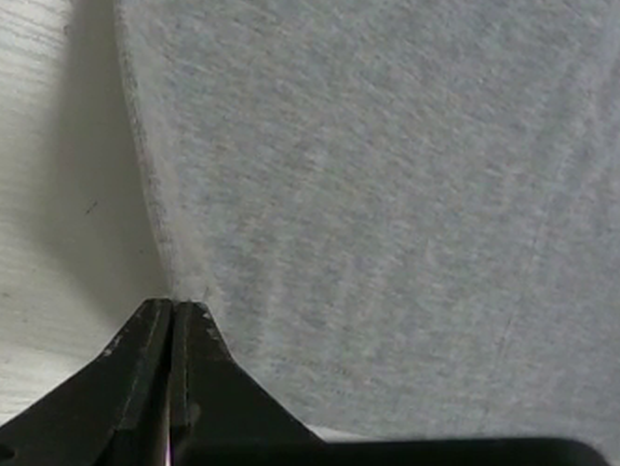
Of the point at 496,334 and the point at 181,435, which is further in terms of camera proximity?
the point at 496,334

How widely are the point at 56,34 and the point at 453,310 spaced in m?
0.17

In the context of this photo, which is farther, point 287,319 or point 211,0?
point 287,319

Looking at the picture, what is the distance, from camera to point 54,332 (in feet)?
0.61

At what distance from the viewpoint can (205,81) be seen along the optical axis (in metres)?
0.20

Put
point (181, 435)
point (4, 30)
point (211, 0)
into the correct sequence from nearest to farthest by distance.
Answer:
point (181, 435)
point (4, 30)
point (211, 0)

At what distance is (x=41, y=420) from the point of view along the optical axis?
0.266 feet

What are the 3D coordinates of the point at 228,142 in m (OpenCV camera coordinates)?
(-0.024, -0.026, 0.209)

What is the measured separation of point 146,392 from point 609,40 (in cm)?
26.4

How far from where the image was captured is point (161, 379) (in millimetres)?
104

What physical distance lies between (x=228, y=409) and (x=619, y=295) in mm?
287

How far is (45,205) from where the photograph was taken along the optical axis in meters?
0.18

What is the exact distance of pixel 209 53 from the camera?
20.0cm

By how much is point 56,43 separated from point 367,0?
9.8 cm

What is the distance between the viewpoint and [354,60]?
0.750 ft

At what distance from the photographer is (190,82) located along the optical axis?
7.81 inches

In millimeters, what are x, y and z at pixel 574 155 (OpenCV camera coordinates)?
(101, -30, 299)

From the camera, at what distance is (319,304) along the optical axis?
238 millimetres

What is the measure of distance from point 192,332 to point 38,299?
0.08 metres

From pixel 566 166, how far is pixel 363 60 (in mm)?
109

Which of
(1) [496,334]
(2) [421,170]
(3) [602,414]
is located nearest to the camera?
(2) [421,170]

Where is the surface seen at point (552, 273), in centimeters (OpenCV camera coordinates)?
(9.5, 1.6, 30.7)

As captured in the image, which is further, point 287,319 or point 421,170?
point 421,170
